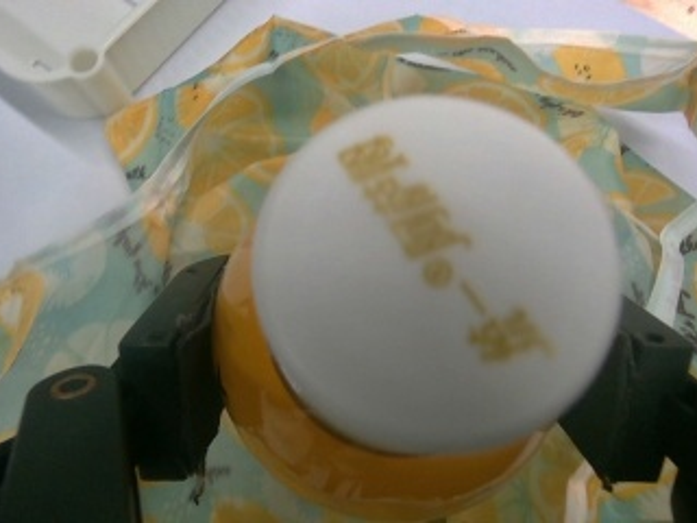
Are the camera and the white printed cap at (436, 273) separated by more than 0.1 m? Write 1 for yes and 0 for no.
0
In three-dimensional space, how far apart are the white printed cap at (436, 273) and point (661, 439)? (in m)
about 0.052 m
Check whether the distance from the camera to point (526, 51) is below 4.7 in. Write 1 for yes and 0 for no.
0
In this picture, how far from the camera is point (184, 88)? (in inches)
about 7.5 in
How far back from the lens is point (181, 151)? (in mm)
about 144 mm
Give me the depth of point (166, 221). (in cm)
about 14.5 cm
